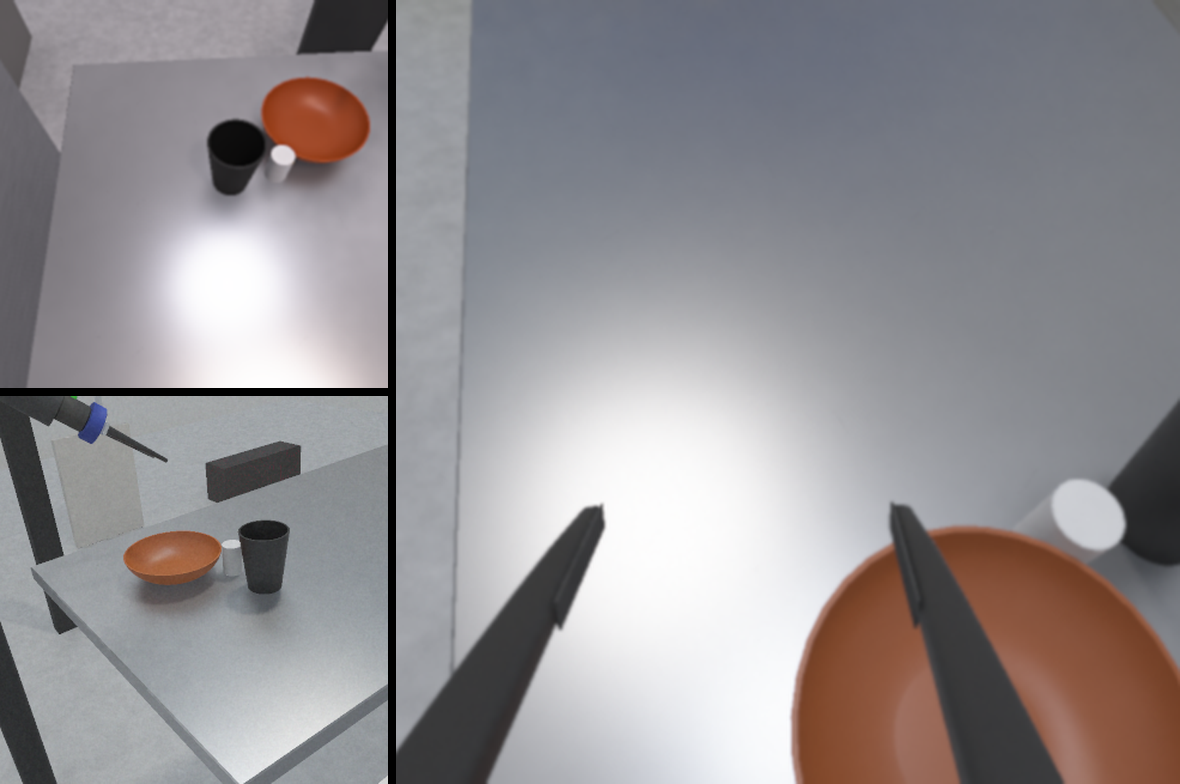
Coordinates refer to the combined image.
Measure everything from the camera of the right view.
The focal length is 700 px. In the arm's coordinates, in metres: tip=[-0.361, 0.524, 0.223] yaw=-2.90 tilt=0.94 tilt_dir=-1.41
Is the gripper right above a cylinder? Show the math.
Cylinder: at (1076, 519)
Where the gripper would land if it went straight down: (722, 657)
Error right in the image ≈ 0.164 m
Error up in the image ≈ 0.054 m
Image right, in the arm's axes = (cos(yaw), sin(yaw)) = (cos(-2.90), sin(-2.90)) = (-0.971, -0.239)
Image up, in the arm's axes = (-sin(yaw), cos(yaw)) = (0.239, -0.971)
Move = error right × image right + error up × image up = 0.164 × (-0.971, -0.239) + 0.054 × (0.239, -0.971) = (-0.146, -0.092) m
Target = tip + move = (-0.361, 0.524) + (-0.146, -0.092) = (-0.507, 0.432) m
Distance to move = √((-0.146)² + (-0.092)²) = 0.173 m
Lined up (within 0.02 m)? 0.173 ≥ 0.02, so no
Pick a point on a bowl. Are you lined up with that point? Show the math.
Bowl: at (1044, 642)
Where the gripper would land if it went straight down: (722, 657)
Error right in the image ≈ 0.159 m
Error up in the image ≈ 0.008 m
Image right, in the arm's axes = (cos(yaw), sin(yaw)) = (cos(-2.90), sin(-2.90)) = (-0.971, -0.239)
Image up, in the arm's axes = (-sin(yaw), cos(yaw)) = (0.239, -0.971)
Move = error right × image right + error up × image up = 0.159 × (-0.971, -0.239) + 0.008 × (0.239, -0.971) = (-0.152, -0.046) m
Target = tip + move = (-0.361, 0.524) + (-0.152, -0.046) = (-0.513, 0.478) m
Distance to move = √((-0.152)² + (-0.046)²) = 0.159 m
Lined up (within 0.02 m)? 0.159 ≥ 0.02, so no
